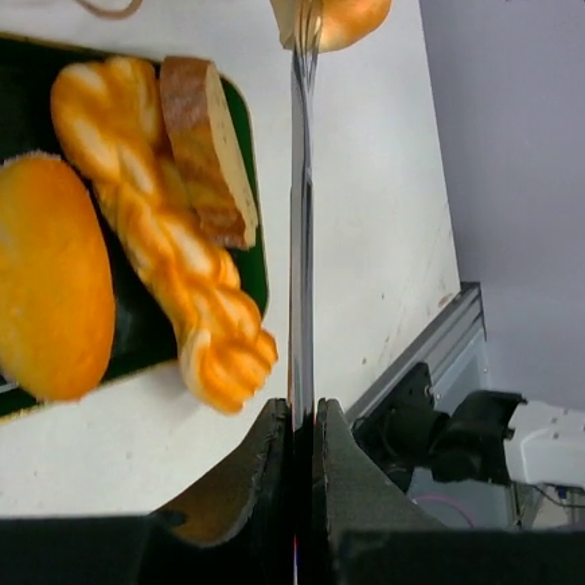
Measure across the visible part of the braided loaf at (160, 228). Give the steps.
Physical span ≈ 21.8 cm
Opposite edges: (88, 63), (240, 407)
Span in pixels = √((240 − 88)² + (407 − 63)²) = 376 px
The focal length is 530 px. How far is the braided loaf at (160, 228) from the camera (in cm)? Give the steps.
Depth = focal length × physical span / span in pixels = 530 × 21.8 / 376 = 30.7 cm
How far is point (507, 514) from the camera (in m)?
0.967
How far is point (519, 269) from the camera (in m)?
0.741
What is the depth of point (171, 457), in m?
0.363
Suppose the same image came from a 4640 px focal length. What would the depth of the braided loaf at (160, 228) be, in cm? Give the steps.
Depth = focal length × physical span / span in pixels = 4640 × 21.8 / 376 = 269.0 cm
